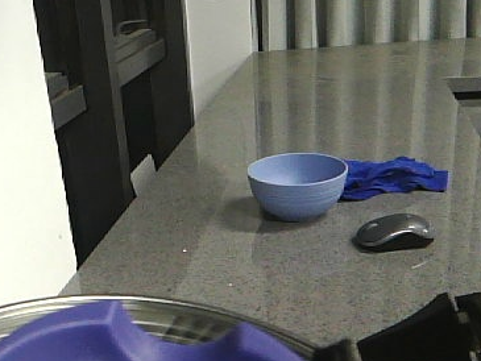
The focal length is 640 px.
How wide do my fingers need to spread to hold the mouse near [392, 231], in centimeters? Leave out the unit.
4.6

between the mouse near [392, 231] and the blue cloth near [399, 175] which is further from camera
blue cloth

